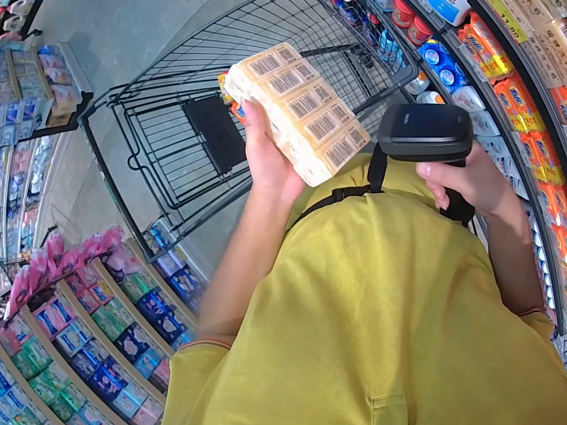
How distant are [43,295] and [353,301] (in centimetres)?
141.0

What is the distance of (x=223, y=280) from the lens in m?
0.362

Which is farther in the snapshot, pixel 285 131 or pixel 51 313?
pixel 51 313

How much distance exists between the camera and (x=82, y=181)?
210.6 cm

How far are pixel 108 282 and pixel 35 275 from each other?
40.9 cm

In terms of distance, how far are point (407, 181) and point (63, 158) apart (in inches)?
111.18

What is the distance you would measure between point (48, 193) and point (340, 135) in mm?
3185

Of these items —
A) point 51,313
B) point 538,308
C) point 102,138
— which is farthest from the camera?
point 102,138

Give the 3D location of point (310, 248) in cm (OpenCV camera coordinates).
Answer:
(2.9, 4.0, 30.2)

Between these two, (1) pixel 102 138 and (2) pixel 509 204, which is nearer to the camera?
(2) pixel 509 204

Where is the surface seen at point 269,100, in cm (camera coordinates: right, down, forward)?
(-1.6, -12.2, 28.8)

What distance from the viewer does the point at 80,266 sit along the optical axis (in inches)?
43.57

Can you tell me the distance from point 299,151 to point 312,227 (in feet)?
0.293

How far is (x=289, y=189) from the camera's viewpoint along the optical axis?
0.350 metres

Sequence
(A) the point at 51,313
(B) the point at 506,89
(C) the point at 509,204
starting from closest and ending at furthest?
(C) the point at 509,204 → (B) the point at 506,89 → (A) the point at 51,313

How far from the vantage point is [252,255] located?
35.8 cm

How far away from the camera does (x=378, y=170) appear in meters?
0.371

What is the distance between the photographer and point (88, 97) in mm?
1604

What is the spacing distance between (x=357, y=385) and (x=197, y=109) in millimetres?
876

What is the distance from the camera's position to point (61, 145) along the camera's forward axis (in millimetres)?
1840

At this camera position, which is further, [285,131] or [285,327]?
[285,131]

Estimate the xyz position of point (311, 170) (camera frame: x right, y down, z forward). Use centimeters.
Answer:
(3.2, -4.9, 32.1)

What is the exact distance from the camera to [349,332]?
20.7 centimetres
